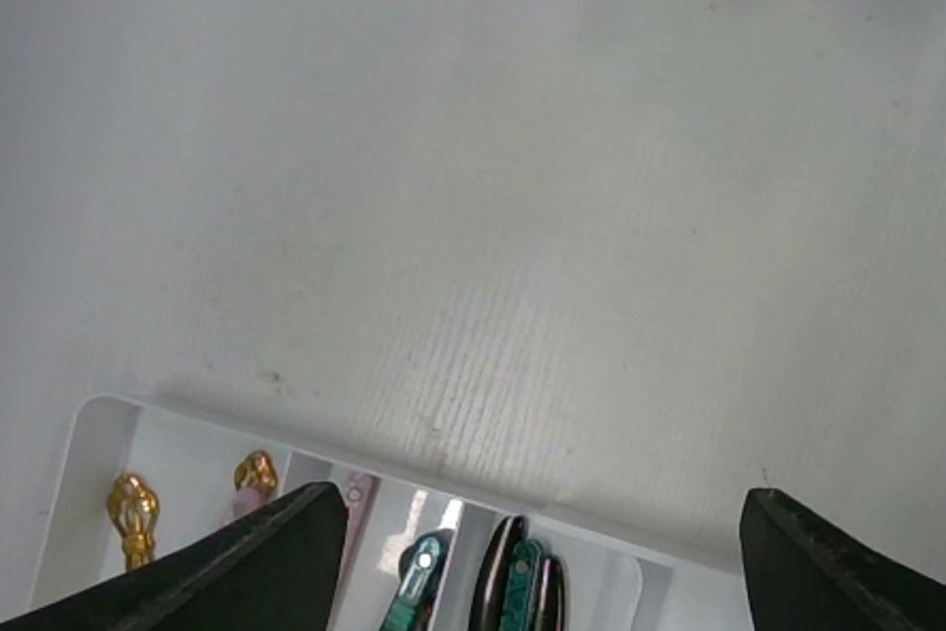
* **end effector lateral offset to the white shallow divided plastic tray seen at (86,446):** 224 mm left.
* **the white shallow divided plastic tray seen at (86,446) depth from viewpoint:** 392 mm.
